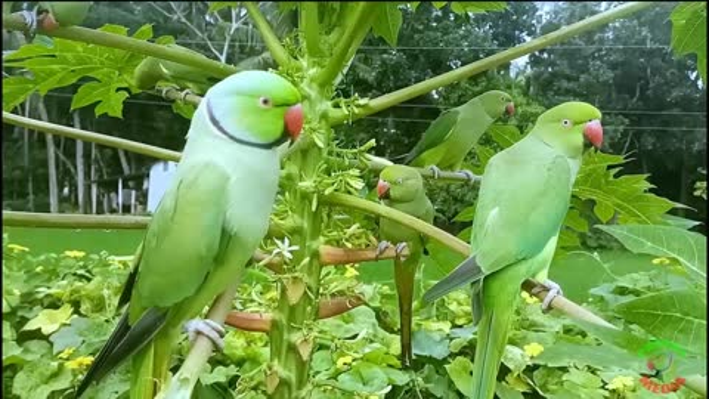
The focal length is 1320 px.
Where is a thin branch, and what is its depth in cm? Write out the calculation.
Pixel: (451, 244)
Opposite edges: (330, 194), (607, 324)
Size in pixels = √((607 - 330)² + (324 - 194)²) = 306 px
True size ≈ 44.1 cm
Depth = focal length · true size / size in pixels = 1320 · 44.1 / 306 = 190.2 cm
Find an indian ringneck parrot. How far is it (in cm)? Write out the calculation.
Pixel: (405, 269)
Opposite edges: (402, 166), (406, 365)
Size in pixels = √((406 - 402)² + (365 - 166)²) = 199 px
True size ≈ 32.5 cm
Depth = focal length · true size / size in pixels = 1320 · 32.5 / 199 = 215.6 cm
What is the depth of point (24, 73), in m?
2.23
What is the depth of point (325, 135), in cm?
204.5
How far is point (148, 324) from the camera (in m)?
1.72
